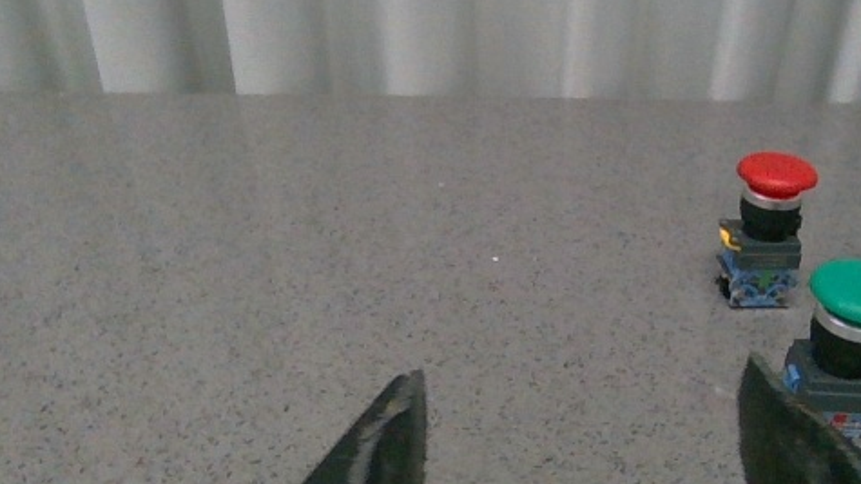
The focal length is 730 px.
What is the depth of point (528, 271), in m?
0.41
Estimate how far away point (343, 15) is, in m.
0.66
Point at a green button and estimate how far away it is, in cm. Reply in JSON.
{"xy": [860, 292], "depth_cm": 26.3}
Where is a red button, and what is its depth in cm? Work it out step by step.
Pixel: (776, 174)
Edges: (740, 174), (816, 174)
Size in the image = 816 − 740 = 76 px
Real size ≈ 3.6 cm
Distance from the camera = focal length × real size ÷ size in the image = 730 × 3.6 ÷ 76 = 34.6 cm
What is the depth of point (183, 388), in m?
0.32
